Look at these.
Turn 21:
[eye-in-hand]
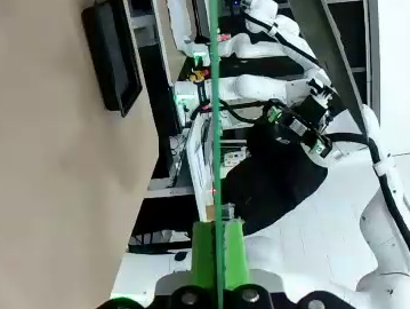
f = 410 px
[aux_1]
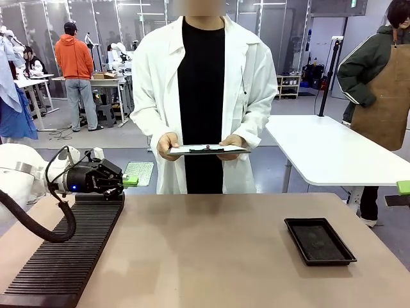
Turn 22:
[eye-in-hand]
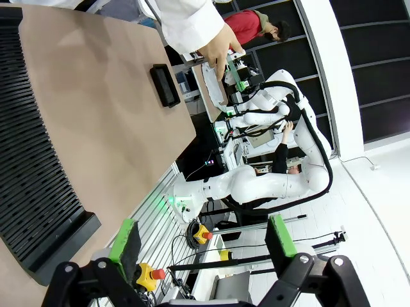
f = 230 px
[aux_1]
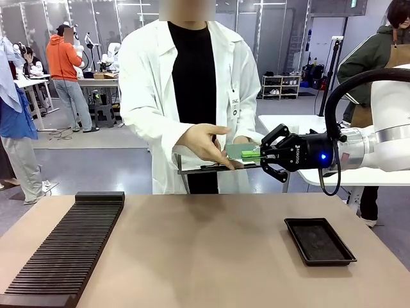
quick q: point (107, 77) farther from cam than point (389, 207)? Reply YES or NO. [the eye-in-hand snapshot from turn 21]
NO
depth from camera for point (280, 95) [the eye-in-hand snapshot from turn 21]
About 183.5 cm
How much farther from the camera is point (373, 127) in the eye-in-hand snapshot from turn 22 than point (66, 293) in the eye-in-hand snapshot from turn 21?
381.0 cm
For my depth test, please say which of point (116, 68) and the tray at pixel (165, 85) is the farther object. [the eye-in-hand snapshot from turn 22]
The tray at pixel (165, 85)
